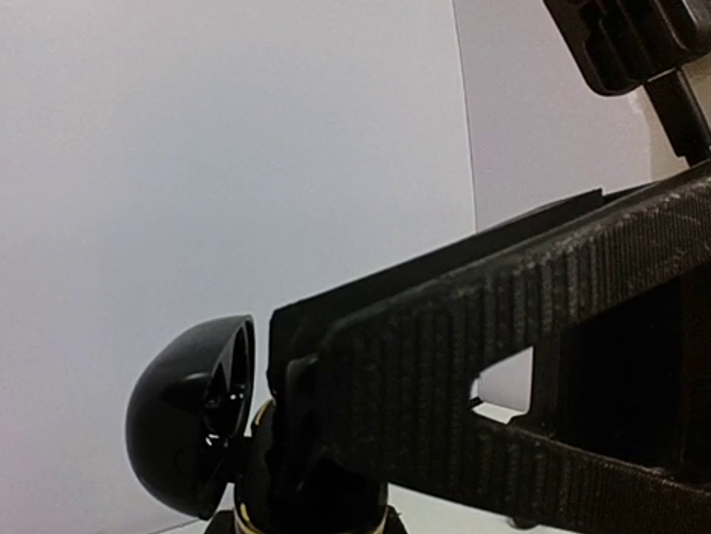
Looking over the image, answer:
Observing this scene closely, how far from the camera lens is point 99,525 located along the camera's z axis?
54.1 cm

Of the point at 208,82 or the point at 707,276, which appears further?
the point at 208,82

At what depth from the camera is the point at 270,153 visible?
0.686 m

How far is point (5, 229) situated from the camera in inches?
18.34

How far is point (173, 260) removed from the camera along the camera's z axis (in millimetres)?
603

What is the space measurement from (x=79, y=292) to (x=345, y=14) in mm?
579

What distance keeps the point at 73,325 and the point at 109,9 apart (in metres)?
0.384

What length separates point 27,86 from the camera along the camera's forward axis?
0.469 m

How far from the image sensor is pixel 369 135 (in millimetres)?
804

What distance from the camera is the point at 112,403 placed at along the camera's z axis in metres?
0.555

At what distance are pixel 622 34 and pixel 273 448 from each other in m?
0.100

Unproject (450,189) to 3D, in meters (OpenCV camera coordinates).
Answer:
(0.176, -0.142, 0.942)

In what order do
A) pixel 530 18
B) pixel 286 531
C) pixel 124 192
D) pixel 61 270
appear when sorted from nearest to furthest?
pixel 286 531 → pixel 61 270 → pixel 124 192 → pixel 530 18

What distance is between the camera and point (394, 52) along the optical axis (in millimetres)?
836

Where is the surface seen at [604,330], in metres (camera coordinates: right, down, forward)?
(0.044, 0.011, 0.084)

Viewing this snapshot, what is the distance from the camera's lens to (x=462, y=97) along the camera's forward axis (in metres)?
0.963

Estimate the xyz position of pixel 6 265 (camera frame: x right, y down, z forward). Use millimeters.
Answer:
(-376, -2, 469)

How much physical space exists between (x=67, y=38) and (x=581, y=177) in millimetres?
795

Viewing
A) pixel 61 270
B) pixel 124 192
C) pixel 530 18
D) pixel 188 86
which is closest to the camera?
pixel 61 270

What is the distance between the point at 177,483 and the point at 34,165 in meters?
0.550

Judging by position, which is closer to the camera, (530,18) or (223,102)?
(223,102)

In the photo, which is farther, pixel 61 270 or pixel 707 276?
pixel 61 270
